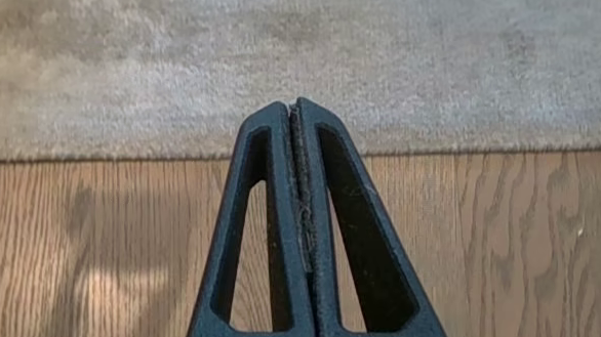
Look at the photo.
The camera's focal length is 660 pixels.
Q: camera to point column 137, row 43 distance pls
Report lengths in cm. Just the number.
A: 70
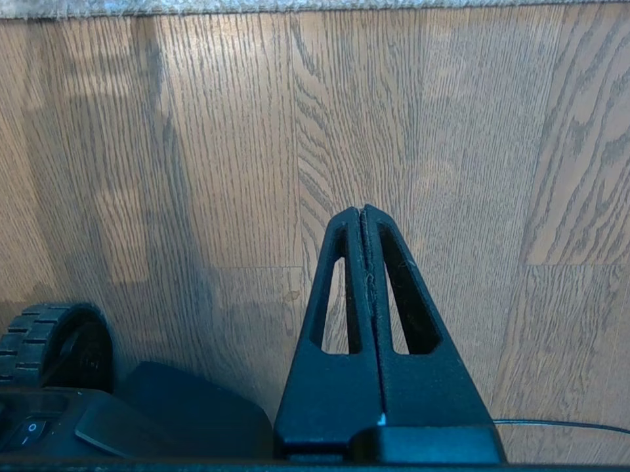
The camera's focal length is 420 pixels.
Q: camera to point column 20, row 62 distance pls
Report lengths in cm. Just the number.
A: 42
